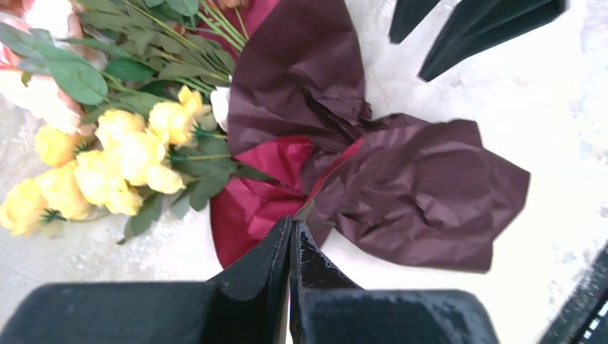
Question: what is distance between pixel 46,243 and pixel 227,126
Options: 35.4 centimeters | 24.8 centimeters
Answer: 24.8 centimeters

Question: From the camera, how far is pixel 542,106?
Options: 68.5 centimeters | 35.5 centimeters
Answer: 35.5 centimeters

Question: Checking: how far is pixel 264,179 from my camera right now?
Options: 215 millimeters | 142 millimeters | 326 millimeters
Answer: 326 millimeters

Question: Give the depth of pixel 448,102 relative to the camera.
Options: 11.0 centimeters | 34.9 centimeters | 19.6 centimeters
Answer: 34.9 centimeters

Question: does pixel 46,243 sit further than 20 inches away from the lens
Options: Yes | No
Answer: No

